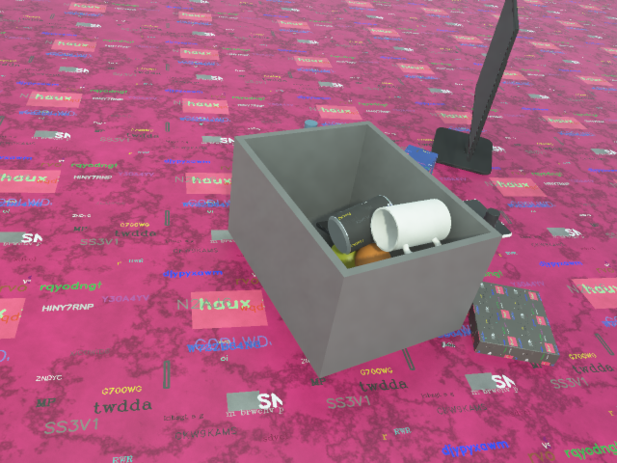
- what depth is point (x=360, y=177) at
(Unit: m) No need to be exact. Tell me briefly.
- Somewhere near 1.19 metres.
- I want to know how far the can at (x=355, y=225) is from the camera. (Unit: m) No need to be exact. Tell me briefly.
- Depth: 0.95 metres.
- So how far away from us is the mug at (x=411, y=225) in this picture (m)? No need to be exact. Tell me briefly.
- Close to 0.90 metres.
